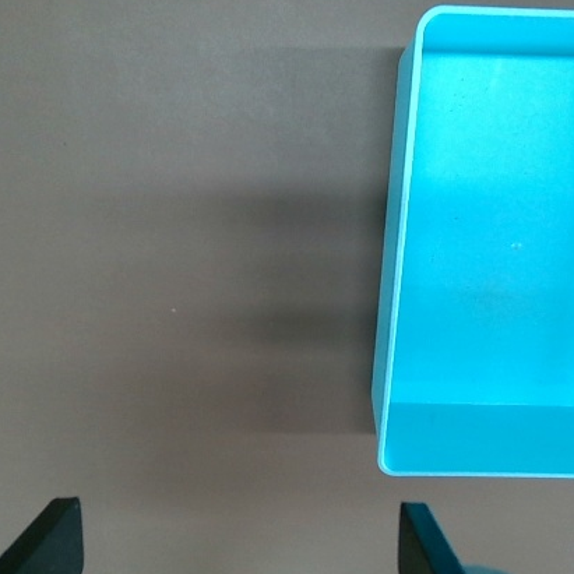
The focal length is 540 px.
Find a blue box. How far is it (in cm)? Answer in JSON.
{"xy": [552, 316], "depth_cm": 47.8}
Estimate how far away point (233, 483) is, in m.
0.541
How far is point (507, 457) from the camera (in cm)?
43.0
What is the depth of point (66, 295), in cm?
47.7
